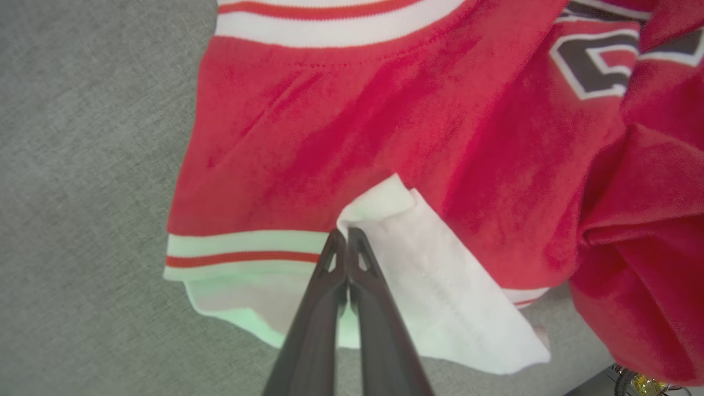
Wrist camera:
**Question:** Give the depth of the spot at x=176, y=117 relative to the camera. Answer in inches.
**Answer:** approximately 4 in

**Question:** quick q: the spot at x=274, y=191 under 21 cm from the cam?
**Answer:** yes

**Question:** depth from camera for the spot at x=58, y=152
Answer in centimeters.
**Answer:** approximately 10 cm

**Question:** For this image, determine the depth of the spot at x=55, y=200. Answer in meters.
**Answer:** approximately 0.11 m

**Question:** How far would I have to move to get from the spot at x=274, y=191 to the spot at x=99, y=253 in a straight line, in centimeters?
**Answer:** approximately 8 cm

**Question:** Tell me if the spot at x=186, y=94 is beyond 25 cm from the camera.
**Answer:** no

